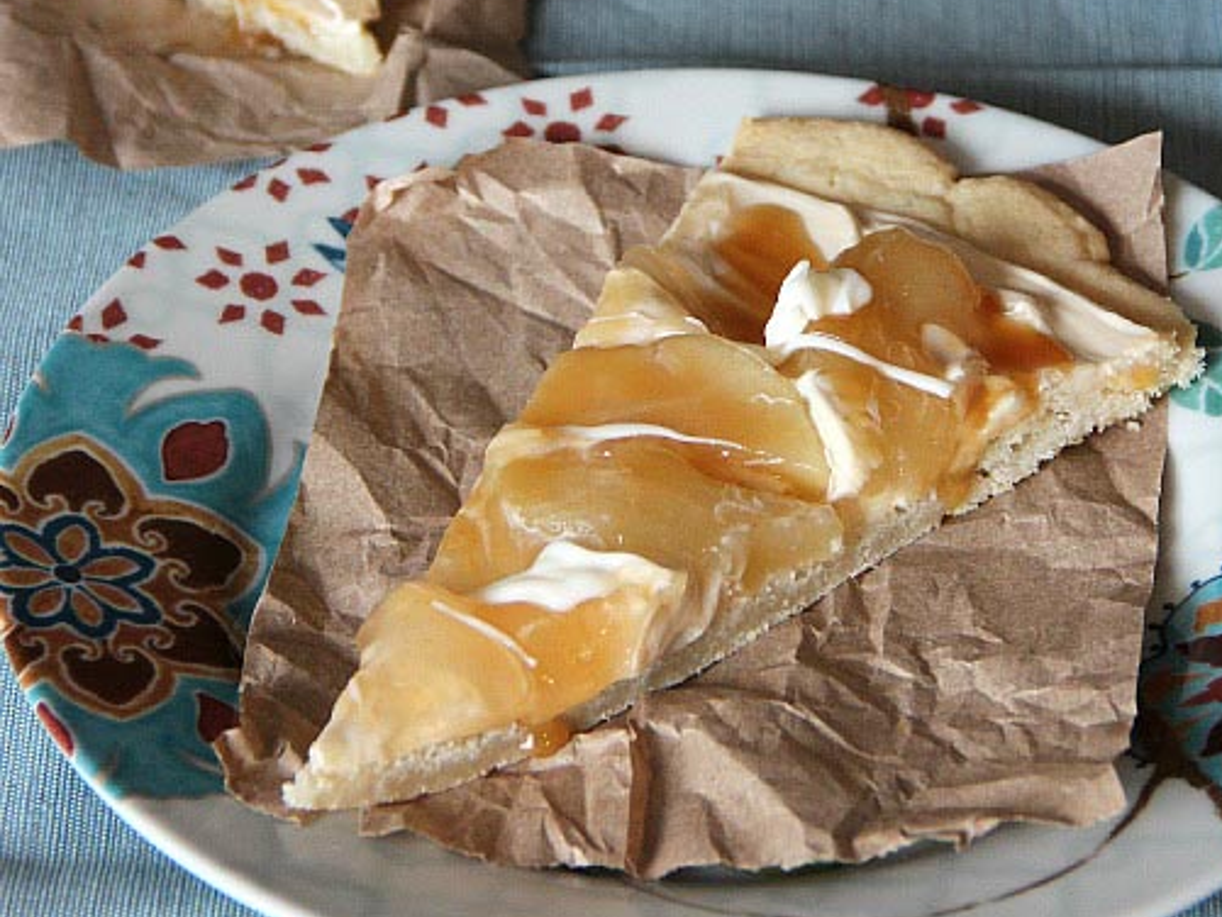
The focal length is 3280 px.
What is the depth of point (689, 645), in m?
0.45
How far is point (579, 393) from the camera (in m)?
0.47
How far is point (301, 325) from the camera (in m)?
0.50
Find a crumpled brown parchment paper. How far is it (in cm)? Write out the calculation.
Pixel: (798, 701)
Opposite edges: (315, 430), (1128, 715)
Size in the image = √((1128 − 315)² + (715 − 430)²) = 862 px
Real size ≈ 12.0 cm
Depth = focal length × real size / size in the image = 3280 × 12.0 / 862 = 45.7 cm
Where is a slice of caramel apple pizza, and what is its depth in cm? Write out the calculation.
Pixel: (747, 442)
Opposite edges: (286, 786), (1069, 208)
Size in the image = √((1069 − 286)² + (786 − 208)²) = 973 px
Real size ≈ 13.9 cm
Depth = focal length × real size / size in the image = 3280 × 13.9 / 973 = 46.9 cm
